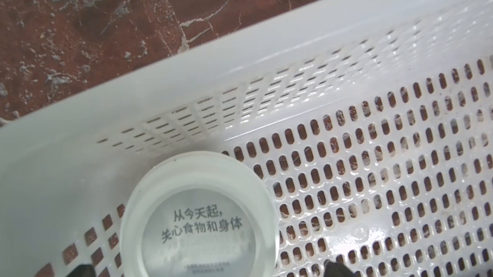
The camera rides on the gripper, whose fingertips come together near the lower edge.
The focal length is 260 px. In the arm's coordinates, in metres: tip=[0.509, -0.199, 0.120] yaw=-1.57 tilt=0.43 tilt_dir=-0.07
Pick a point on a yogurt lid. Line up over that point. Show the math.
Yogurt lid: pixel (198, 245)
Spot straight below the gripper: (208, 268)
Gap right in the image ≈ -0.004 m
Gap up in the image ≈ 0.008 m
Image right, in the arm's axes = (cos(yaw), sin(yaw)) = (cos(-1.57), sin(-1.57)) = (0.001, -1.000)
Image up, in the arm's axes = (-sin(yaw), cos(yaw)) = (1.000, 0.001)
Move = gap right × image right + gap up × image up = -0.004 × (0.001, -1.000) + 0.008 × (1.000, 0.001) = (0.008, 0.004) m
Target = tip + move = (0.509, -0.199) + (0.008, 0.004) = (0.517, -0.195) m
Length of the move = √(0.008² + 0.004²) = 0.009 m
Lined up before the move (within 0.02 m)? 0.009 < 0.02, so yes
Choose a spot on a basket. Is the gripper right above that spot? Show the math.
Basket: pixel (88, 123)
Spot straight below the gripper: (208, 268)
Gap right in the image ≈ -0.040 m
Gap up in the image ≈ 0.052 m
Image right, in the arm's axes = (cos(yaw), sin(yaw)) = (cos(-1.57), sin(-1.57)) = (0.001, -1.000)
Image up, in the arm's axes = (-sin(yaw), cos(yaw)) = (1.000, 0.001)
Move = gap right × image right + gap up × image up = -0.040 × (0.001, -1.000) + 0.052 × (1.000, 0.001) = (0.052, 0.040) m
Target = tip + move = (0.509, -0.199) + (0.052, 0.040) = (0.561, -0.159) m
Length of the move = √(0.052² + 0.040²) = 0.066 m
Lined up (within 0.02 m)? 0.066 ≥ 0.02, so no
